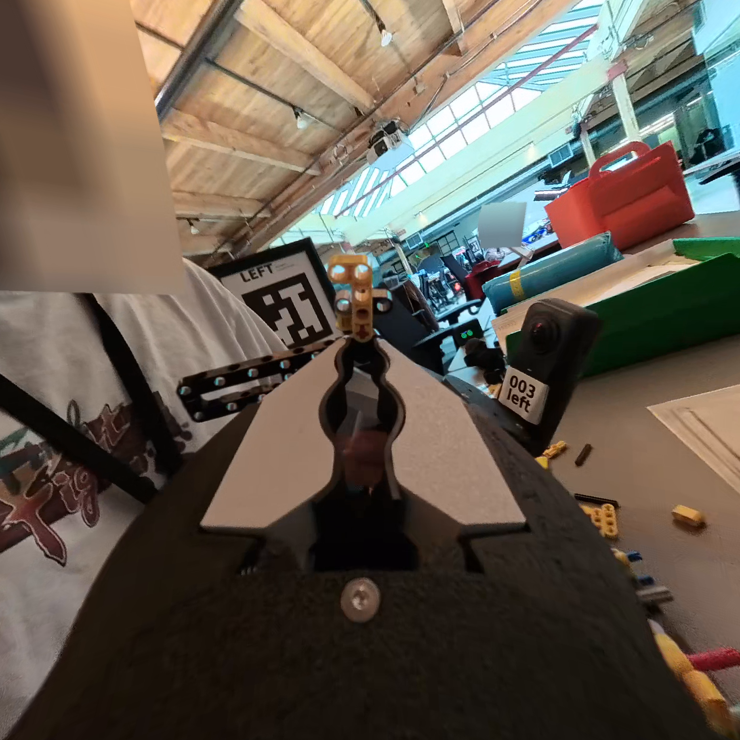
(1) What's the straight distance from point x=664, y=445 over to point x=254, y=335 in inches? No need to be exact.
Solution: Around 17 inches, point to point.
(2) Give the depth of point x=664, y=445 relative to the camera. (in inches) No need to be exact.
Solution: Its depth is about 12 inches.
(3) Give the depth of point x=60, y=385 relative to the camera. (in inches) No need to be exact.
Solution: 9 inches from the camera.
(4) Point x=668, y=433 is how far from point x=300, y=387 in inches? No need to be exact.
Solution: It's about 14 inches.
